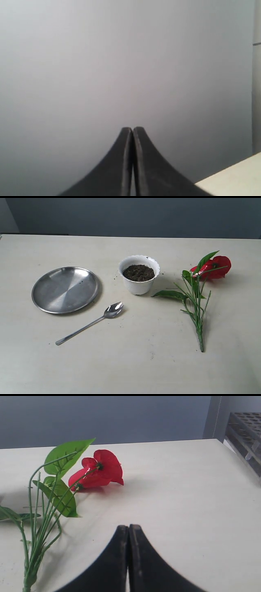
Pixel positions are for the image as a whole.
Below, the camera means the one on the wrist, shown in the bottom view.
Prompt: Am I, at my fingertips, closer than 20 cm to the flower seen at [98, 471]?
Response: nope

